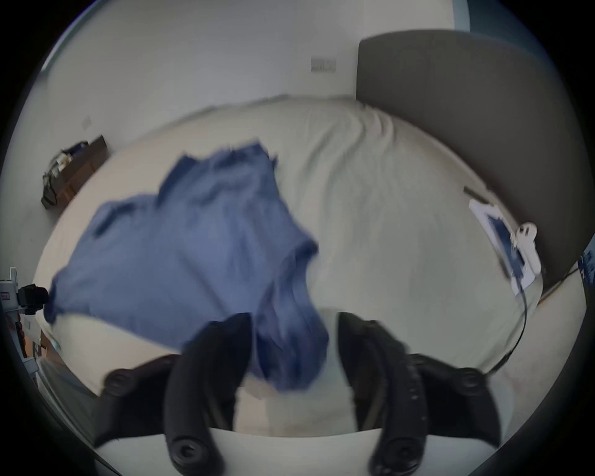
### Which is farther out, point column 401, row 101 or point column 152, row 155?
I'd go with point column 401, row 101.

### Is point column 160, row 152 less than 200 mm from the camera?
Nope

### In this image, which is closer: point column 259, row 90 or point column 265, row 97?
Point column 265, row 97 is the nearer one.

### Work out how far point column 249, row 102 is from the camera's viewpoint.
Somewhere near 737 mm.

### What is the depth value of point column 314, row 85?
I'd estimate 911 mm.

